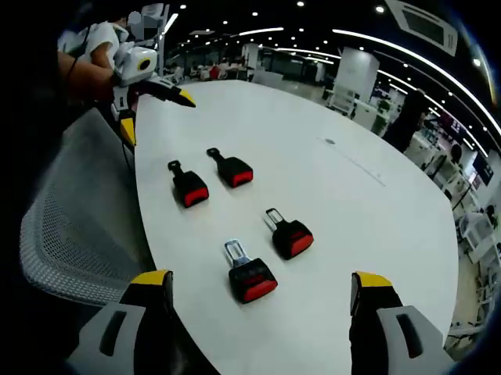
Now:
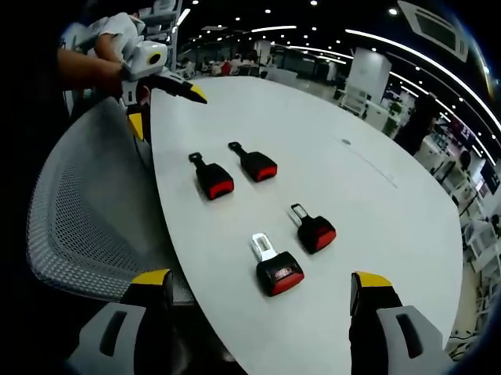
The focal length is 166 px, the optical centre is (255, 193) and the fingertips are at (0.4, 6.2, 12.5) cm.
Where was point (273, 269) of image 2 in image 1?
[245, 276]
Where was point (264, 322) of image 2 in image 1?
[237, 329]
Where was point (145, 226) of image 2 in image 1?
[126, 235]
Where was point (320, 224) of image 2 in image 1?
[295, 229]
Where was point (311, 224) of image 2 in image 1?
[287, 229]
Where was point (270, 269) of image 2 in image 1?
[243, 277]
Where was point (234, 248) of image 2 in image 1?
[208, 255]
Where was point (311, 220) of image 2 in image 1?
[286, 225]
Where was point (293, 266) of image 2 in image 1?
[266, 273]
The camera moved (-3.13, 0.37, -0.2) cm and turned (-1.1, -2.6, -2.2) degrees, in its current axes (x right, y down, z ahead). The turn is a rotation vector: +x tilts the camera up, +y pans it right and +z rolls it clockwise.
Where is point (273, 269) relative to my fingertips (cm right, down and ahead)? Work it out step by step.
In image 1: (245, 276)
Lens distortion: too large to triangulate
Depth by eye ≈ 18.8 cm
Right of the camera ≈ 2.2 cm
Down from the camera ≈ 9.3 cm
From the fingertips = (right, down, depth) − fingertips = (2.2, 9.3, 18.8) − (0.4, 6.2, 12.5) = (1.8, 3.1, 6.3) cm
Is that point where the fingertips would close? no
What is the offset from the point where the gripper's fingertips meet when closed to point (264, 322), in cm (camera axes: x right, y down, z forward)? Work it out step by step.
In image 1: (237, 329)
Lens distortion: too large to triangulate
Depth by eye ≈ 16.3 cm
Right of the camera ≈ 1.1 cm
Down from the camera ≈ 16.3 cm
From the fingertips = (right, down, depth) − fingertips = (1.1, 16.3, 16.3) − (0.4, 6.2, 12.5) = (0.7, 10.1, 3.8) cm
Is that point where the fingertips would close? no
